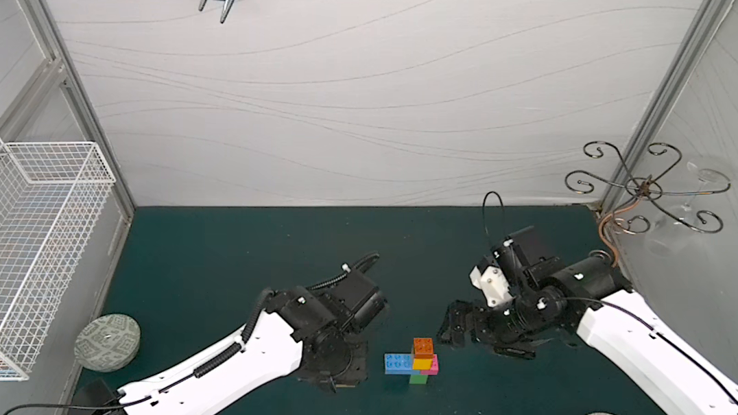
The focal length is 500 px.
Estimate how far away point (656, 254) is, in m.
0.933
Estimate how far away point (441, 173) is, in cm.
120.8
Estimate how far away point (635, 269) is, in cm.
117.4
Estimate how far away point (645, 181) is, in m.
0.811
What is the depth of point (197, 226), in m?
1.202
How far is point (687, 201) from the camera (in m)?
0.861
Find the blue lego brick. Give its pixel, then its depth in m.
(392, 363), 0.907 m
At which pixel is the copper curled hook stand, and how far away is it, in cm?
(653, 184), 83.0 cm
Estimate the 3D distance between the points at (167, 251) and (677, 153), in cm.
104.5
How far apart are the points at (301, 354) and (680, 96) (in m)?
0.950
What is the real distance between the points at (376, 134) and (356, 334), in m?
0.621
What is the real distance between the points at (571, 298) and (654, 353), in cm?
9.2
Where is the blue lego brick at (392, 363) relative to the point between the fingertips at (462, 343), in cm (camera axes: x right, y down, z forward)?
-10.2, 5.7, 11.1
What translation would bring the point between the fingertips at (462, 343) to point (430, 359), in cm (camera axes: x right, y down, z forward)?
-3.9, 4.2, 7.5
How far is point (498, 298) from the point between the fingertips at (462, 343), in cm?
11.1
